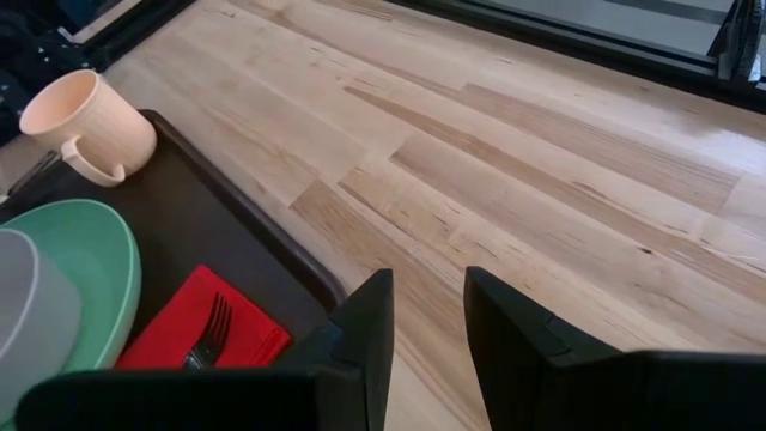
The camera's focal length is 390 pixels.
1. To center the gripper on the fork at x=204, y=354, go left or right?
left
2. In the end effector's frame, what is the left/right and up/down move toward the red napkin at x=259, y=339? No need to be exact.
11 centimeters to the left; 13 centimeters down
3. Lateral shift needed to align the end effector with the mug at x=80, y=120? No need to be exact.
30 centimeters to the left
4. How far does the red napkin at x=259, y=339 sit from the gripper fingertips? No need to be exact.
22 centimeters
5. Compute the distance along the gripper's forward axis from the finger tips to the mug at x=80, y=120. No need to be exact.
27 centimeters
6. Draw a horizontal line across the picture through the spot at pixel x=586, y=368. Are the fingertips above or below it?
above
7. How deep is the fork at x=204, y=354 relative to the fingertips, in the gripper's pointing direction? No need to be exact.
14 centimeters
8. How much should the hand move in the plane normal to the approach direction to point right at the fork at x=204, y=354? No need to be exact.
15 centimeters to the left; 14 centimeters down
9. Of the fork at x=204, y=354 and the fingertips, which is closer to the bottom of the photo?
the fork at x=204, y=354
